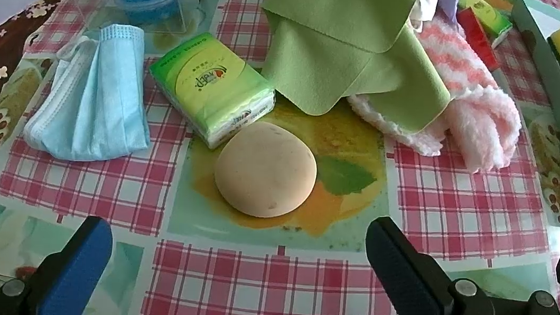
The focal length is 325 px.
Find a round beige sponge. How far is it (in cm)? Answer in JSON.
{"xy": [265, 169], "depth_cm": 15.6}
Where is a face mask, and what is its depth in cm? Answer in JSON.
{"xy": [96, 94], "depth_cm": 17.4}
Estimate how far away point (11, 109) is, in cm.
20.5
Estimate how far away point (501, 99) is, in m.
0.149
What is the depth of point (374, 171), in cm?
16.8
